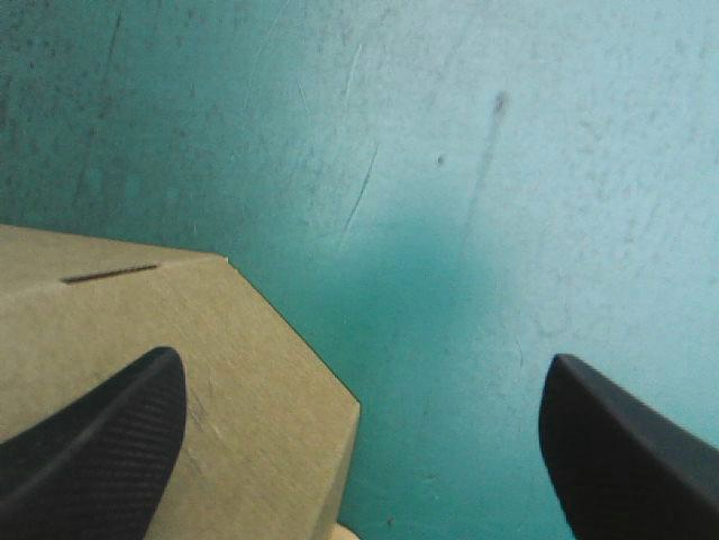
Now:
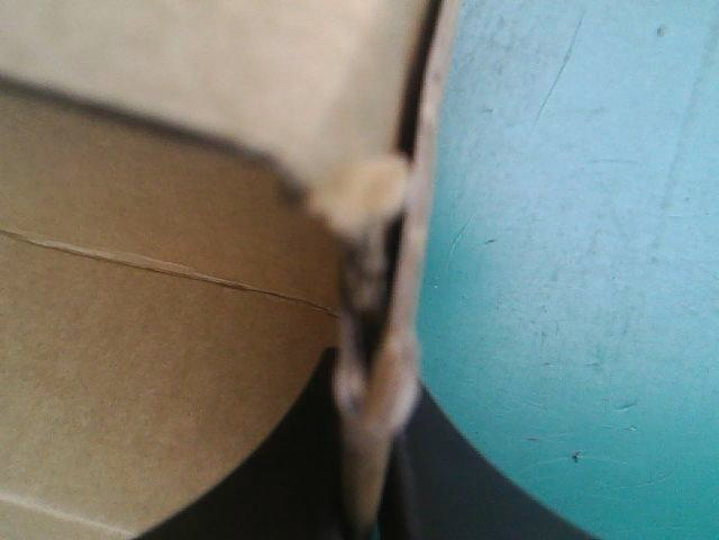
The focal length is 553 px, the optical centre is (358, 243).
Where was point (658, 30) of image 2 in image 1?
[439, 159]
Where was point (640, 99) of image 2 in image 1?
[427, 215]
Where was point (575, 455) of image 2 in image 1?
[389, 521]
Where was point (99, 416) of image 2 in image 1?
out of view
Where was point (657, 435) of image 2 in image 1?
[457, 506]
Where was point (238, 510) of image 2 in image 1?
on the gripper
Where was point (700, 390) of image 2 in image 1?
[492, 466]
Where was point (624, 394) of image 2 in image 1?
[427, 468]
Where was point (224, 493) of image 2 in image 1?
on the gripper
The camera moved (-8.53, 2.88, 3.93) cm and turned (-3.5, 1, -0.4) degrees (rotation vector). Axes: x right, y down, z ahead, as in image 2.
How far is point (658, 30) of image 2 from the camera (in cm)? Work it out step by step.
Match in image 1: (439, 159)
Lens distortion: small
With the camera's turn undone = (439, 159) rotated by (3.5, -1, 0.4) degrees = (431, 125)
Parallax in x = 431 − 658 = -227 px
Pixels from centre = 431 − 358 = 73 px
Depth = (focal length × move right − pixels from centre × move ahead) / parallax = (553 × (-8.53) − 73 × 3.93) / (-227) = (-4717.09 − 286.89) / (-227) = -5003.98 / (-227) = 22.0 cm
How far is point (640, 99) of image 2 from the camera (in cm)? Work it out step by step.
Match in image 1: (427, 215)
Lens distortion: small
With the camera's turn undone = (427, 215) rotated by (3.5, -1, 0.4) degrees = (418, 182)
Parallax in x = 418 − 640 = -222 px
Pixels from centre = 418 − 358 = 60 px
Depth = (focal length × move right − pixels from centre × move ahead) / parallax = (553 × (-8.53) − 60 × 3.93) / (-222) = (-4717.09 − 235.8) / (-222) = -4952.89 / (-222) = 22.3 cm
